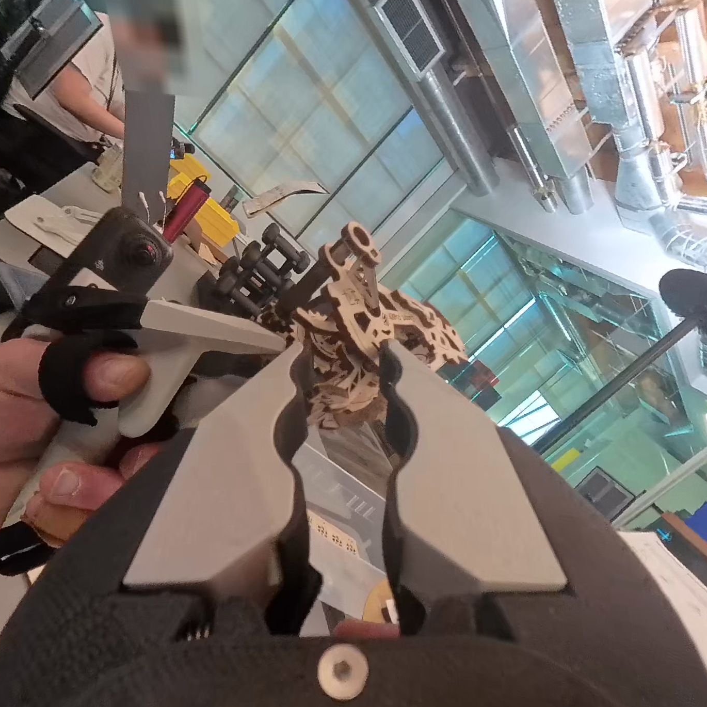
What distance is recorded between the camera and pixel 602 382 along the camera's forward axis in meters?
4.435

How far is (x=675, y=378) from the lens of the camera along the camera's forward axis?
12.511ft

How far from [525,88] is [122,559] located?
383.1 cm

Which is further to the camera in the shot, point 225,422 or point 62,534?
point 62,534

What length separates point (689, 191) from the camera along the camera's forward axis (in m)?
3.085

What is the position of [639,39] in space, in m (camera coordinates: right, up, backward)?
(1.529, 1.651, -2.387)

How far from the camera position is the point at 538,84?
10.233 ft

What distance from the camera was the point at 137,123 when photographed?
707mm

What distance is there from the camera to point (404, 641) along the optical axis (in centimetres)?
5.0

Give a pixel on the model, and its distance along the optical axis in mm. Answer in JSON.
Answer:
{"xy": [353, 350], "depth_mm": 151}

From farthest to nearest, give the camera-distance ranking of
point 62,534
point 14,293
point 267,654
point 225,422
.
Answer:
1. point 14,293
2. point 62,534
3. point 225,422
4. point 267,654

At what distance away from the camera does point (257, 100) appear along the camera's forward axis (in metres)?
4.504

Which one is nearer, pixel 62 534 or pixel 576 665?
pixel 576 665

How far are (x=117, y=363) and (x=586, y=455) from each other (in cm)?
462.4

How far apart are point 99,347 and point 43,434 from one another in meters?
0.053

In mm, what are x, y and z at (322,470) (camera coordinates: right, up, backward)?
(-56, -216, -728)

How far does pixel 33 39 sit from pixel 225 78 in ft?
11.526

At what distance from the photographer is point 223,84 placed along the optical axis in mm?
4339
